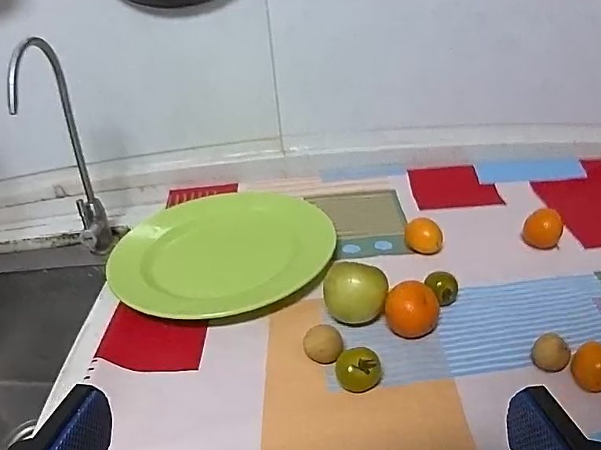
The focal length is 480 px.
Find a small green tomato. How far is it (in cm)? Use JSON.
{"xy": [358, 368], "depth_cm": 29.8}
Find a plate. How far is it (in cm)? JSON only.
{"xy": [221, 261], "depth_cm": 45.5}
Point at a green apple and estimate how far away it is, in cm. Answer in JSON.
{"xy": [355, 292], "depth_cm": 34.6}
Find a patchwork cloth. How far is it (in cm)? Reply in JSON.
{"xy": [362, 449], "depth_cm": 26.9}
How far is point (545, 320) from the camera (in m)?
0.35
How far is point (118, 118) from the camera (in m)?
0.56
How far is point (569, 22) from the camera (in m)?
0.50
